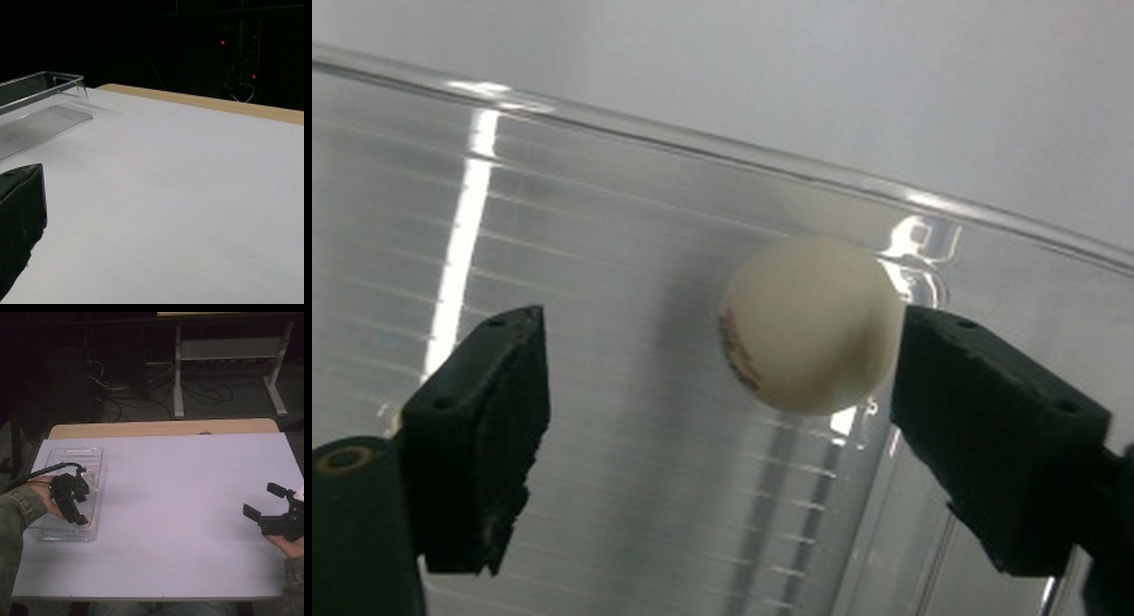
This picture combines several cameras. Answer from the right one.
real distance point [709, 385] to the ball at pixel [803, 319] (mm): 51
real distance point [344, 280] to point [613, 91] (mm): 92
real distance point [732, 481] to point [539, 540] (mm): 60
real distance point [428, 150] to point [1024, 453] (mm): 150
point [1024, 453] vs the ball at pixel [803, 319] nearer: point [1024, 453]
